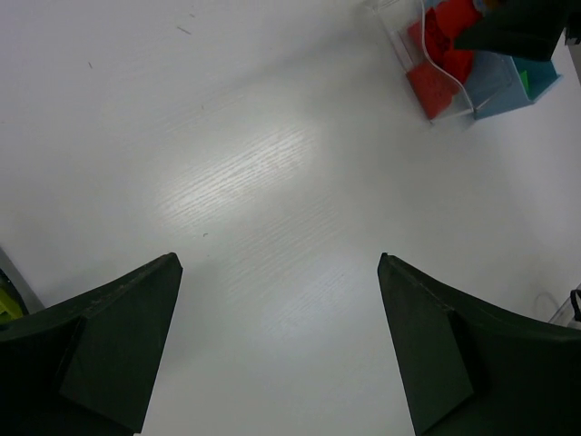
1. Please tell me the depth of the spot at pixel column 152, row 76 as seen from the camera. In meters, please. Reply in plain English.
In this image, the depth of the spot at pixel column 152, row 76 is roughly 0.301 meters.
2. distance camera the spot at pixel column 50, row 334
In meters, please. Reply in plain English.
Measured from the camera, the spot at pixel column 50, row 334 is 0.072 meters away.
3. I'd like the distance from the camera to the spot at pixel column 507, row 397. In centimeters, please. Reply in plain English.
The spot at pixel column 507, row 397 sits 6.2 centimeters from the camera.
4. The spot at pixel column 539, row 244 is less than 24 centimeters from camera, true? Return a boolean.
False
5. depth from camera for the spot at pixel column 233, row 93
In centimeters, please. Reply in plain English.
From the lens, the spot at pixel column 233, row 93 is about 33.1 centimeters away.
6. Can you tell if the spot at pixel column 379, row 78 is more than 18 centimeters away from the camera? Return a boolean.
True
